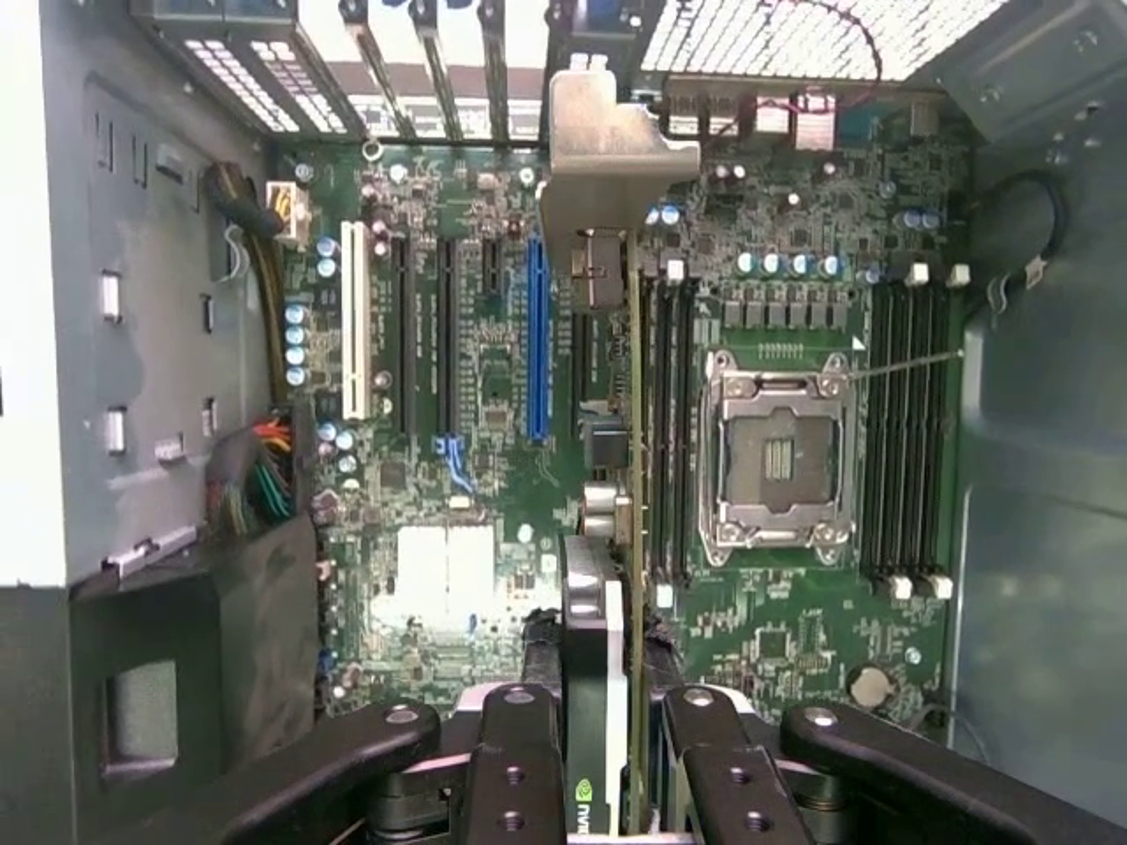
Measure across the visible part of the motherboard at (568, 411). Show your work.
Physical size ≈ 30.3 cm
Endpoints: (316, 409), (954, 415)
Size in pixels = √((954 − 316)² + (415 − 409)²) = 638 px
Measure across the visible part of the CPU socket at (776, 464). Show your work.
Physical size ≈ 8.2 cm
Endpoints: (776, 374), (776, 546)
Size in pixels = 546 − 374 = 172 px
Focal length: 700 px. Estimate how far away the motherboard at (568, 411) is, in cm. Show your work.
Depth = focal length × physical size ÷ size in pixels = 700 × 30.3 ÷ 638 = 33.2 cm
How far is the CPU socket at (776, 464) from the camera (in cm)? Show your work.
Depth = focal length × physical size ÷ size in pixels = 700 × 8.2 ÷ 172 = 33.4 cm
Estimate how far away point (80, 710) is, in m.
0.178
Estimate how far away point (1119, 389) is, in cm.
24.7
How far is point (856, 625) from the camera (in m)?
0.343
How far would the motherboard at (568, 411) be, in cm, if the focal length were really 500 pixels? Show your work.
Depth = focal length × physical size ÷ size in pixels = 500 × 30.3 ÷ 638 = 23.7 cm
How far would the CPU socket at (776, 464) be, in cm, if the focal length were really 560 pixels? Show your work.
Depth = focal length × physical size ÷ size in pixels = 560 × 8.2 ÷ 172 = 26.7 cm
